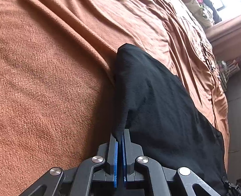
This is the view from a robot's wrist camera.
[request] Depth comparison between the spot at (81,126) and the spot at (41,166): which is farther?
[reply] spot at (81,126)
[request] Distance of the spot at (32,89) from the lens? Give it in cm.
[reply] 11.2
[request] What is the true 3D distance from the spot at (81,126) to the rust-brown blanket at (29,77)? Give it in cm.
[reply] 7.6
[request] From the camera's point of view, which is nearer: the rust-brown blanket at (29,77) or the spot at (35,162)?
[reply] spot at (35,162)
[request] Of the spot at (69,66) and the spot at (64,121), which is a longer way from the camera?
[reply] spot at (69,66)
